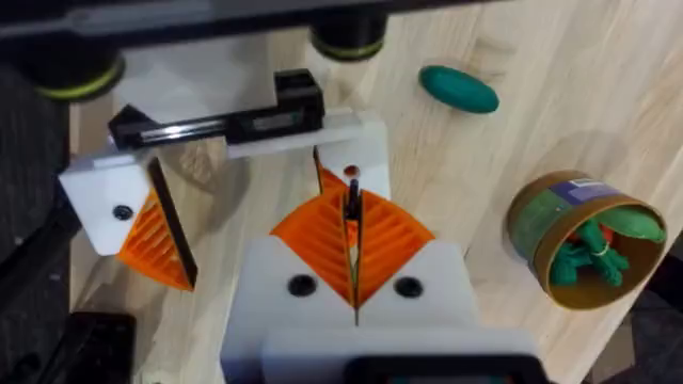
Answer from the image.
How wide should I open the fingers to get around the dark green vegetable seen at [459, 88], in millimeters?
34 mm
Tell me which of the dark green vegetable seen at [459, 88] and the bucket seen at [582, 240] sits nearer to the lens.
the dark green vegetable
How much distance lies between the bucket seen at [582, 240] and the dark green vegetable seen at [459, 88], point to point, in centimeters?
23.2 cm
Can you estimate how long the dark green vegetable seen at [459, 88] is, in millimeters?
89 mm
